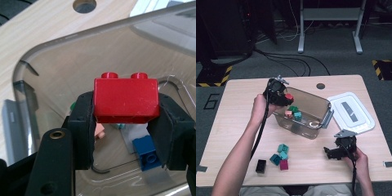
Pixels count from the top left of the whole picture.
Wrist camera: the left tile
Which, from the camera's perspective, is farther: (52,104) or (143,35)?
(52,104)

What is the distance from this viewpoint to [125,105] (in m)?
0.092

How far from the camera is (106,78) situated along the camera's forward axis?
96 mm

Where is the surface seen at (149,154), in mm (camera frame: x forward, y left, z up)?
(222, -66, -72)

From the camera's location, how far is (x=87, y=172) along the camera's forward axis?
0.815ft

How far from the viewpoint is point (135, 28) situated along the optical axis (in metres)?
0.187

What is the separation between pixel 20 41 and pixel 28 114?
245 millimetres

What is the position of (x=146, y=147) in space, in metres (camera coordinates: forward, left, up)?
(0.228, -0.064, -0.064)

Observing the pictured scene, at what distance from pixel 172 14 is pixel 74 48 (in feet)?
0.358

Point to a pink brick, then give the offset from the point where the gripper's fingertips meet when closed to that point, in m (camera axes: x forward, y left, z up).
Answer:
[100, 130], offset (0.127, 0.012, -0.036)

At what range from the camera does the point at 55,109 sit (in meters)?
0.234

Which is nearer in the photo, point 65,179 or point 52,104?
point 65,179

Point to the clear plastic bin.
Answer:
(58,69)

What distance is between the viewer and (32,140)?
0.146m

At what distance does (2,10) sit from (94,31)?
1.364m

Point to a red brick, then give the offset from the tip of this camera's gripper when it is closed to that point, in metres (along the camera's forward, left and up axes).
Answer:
(126, 100), offset (-0.020, 0.001, 0.006)

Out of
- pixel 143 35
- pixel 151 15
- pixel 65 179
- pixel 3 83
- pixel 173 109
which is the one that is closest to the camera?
pixel 65 179

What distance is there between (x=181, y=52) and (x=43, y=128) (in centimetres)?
26.9

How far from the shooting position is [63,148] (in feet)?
0.210

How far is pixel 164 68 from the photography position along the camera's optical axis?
30.2cm
